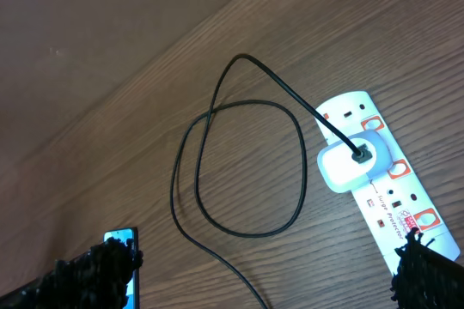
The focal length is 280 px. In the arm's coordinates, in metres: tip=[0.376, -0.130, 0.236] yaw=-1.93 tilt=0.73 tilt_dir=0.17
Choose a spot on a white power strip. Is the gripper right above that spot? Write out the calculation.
White power strip: at (399, 209)
Where the gripper would land: (357, 221)
Gap right in the image ≈ 0.044 m
Gap up in the image ≈ 0.014 m
Image right, in the arm's axes = (cos(yaw), sin(yaw)) = (cos(-1.93), sin(-1.93)) = (-0.352, -0.936)
Image up, in the arm's axes = (-sin(yaw), cos(yaw)) = (0.936, -0.352)
Move = gap right × image right + gap up × image up = 0.044 × (-0.352, -0.936) + 0.014 × (0.936, -0.352) = (-0.002, -0.046) m
New position = tip + move = (0.376, -0.130) + (-0.002, -0.046) = (0.374, -0.176) m
Distance to move = √((-0.002)² + (-0.046)²) = 0.046 m
Lined up (within 0.02 m)? 0.046 ≥ 0.02, so no
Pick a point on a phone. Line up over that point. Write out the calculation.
Phone: at (129, 233)
Where the gripper would land: (357, 221)
Gap right in the image ≈ -0.363 m
Gap up in the image ≈ -0.029 m
Image right, in the arm's axes = (cos(yaw), sin(yaw)) = (cos(-1.93), sin(-1.93)) = (-0.352, -0.936)
Image up, in the arm's axes = (-sin(yaw), cos(yaw)) = (0.936, -0.352)
Move = gap right × image right + gap up × image up = -0.363 × (-0.352, -0.936) + (-0.029) × (0.936, -0.352) = (0.101, 0.350) m
New position = tip + move = (0.376, -0.130) + (0.101, 0.350) = (0.477, 0.220) m
Distance to move = √(0.101² + 0.350²) = 0.364 m
Lined up before the move (within 0.02 m)? 0.364 ≥ 0.02, so no
